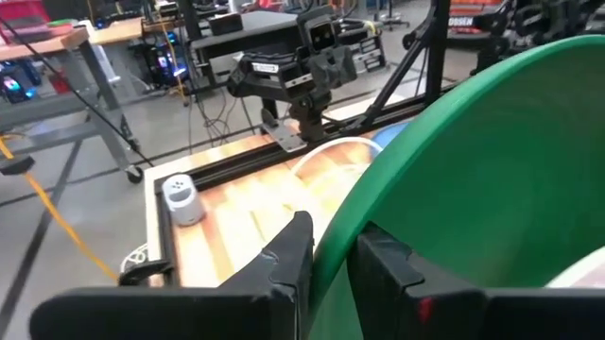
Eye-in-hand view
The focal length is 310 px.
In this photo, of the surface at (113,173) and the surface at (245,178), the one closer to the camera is the surface at (245,178).
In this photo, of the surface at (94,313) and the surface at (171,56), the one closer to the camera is the surface at (94,313).
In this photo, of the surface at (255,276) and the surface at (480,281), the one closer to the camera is the surface at (255,276).
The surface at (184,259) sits 52.0 cm from the camera.
